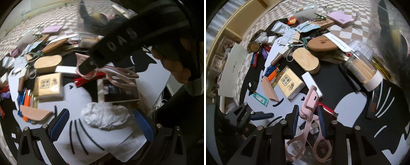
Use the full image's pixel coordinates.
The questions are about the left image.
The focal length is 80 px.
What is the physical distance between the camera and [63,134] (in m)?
0.13

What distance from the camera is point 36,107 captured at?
0.439ft

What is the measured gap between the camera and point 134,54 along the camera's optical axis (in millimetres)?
274

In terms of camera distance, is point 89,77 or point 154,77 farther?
point 154,77

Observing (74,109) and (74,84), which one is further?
(74,84)

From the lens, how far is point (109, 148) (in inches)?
5.27

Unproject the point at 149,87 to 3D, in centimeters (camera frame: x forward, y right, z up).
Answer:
(21.9, 15.5, -0.1)

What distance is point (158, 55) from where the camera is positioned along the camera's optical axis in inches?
2.45

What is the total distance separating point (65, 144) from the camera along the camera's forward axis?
118 mm

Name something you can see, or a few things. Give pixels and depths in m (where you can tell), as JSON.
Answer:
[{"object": "clear plastic container", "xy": [89, 25]}, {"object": "yellow tissue pack", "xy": [50, 84], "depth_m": 0.141}, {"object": "framed card", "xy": [118, 89], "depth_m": 0.169}, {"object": "oval wooden box", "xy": [47, 63], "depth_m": 0.164}, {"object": "crumpled white tissue", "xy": [112, 120], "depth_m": 0.125}, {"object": "red tube", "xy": [81, 81], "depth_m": 0.176}]

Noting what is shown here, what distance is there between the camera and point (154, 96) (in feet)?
0.69

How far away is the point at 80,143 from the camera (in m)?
0.13

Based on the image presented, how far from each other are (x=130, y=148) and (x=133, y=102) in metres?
0.12

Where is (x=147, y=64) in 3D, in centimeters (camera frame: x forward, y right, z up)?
(26.3, 18.3, 9.2)

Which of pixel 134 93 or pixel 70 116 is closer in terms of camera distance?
pixel 70 116

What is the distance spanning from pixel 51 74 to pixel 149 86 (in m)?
0.28

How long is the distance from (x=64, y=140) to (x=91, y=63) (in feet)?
0.51
